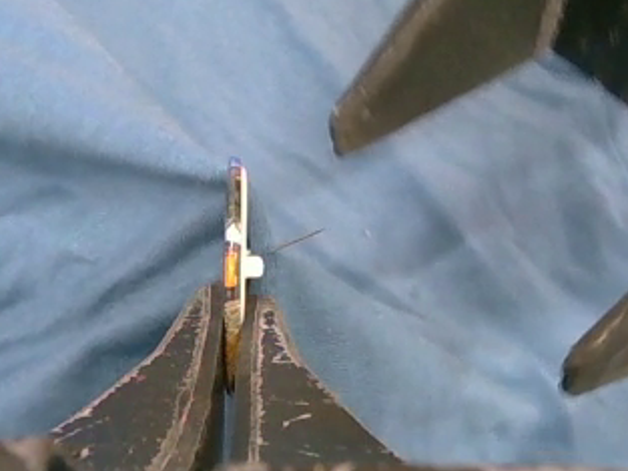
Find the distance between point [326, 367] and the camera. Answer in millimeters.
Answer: 280 mm.
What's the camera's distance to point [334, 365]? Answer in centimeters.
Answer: 28.1 cm.
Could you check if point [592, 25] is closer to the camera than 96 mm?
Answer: No.
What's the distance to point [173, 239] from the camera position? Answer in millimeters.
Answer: 273 mm.
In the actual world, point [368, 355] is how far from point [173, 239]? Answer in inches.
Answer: 3.2 in.
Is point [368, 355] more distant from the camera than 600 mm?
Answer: No.
